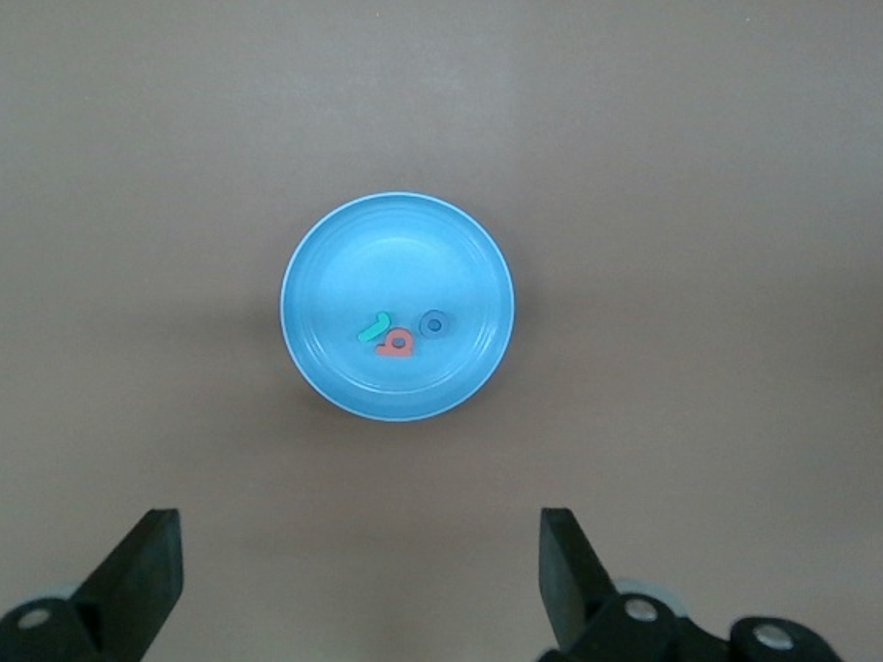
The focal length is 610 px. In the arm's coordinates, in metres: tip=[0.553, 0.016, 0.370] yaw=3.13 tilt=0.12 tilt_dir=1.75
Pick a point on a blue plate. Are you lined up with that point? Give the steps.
Blue plate: pixel (398, 296)
Spot straight below the gripper: (379, 277)
Gap right in the image ≈ 0.016 m
Gap up in the image ≈ -0.017 m
Image right, in the arm's axes = (cos(yaw), sin(yaw)) = (cos(3.13), sin(3.13)) = (-1.000, 0.012)
Image up, in the arm's axes = (-sin(yaw), cos(yaw)) = (-0.012, -1.000)
Move = gap right × image right + gap up × image up = 0.016 × (-1.000, 0.012) + (-0.017) × (-0.012, -1.000) = (-0.016, 0.017) m
New position = tip + move = (0.553, 0.016) + (-0.016, 0.017) = (0.537, 0.033) m
Length of the move = √((-0.016)² + 0.017²) = 0.023 m
Lined up (within 0.02 m)? 0.023 ≥ 0.02, so no
